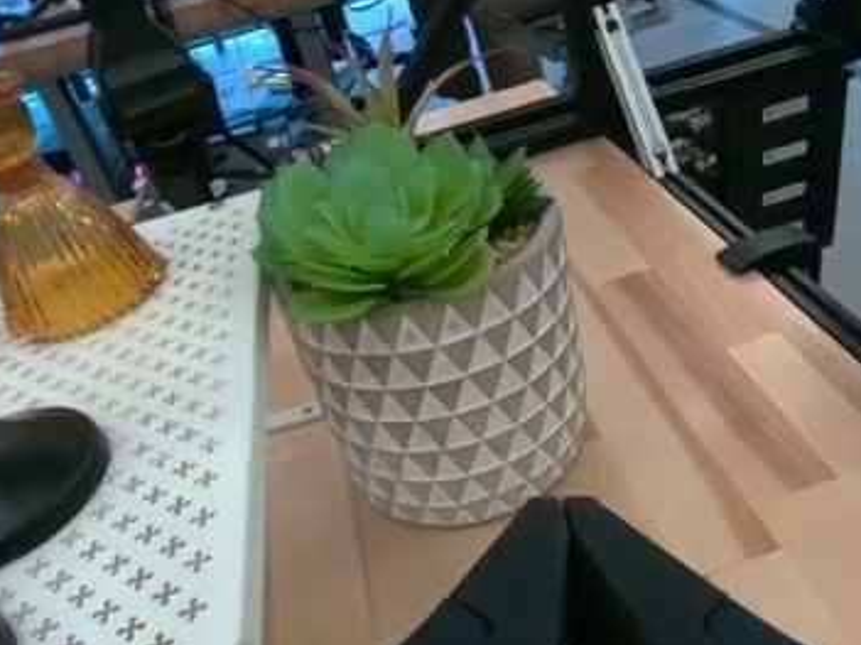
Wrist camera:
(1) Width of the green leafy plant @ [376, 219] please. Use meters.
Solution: 0.102 metres
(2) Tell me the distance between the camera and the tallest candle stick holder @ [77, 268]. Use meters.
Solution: 0.332 metres
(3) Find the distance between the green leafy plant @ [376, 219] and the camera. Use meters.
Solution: 0.320 metres
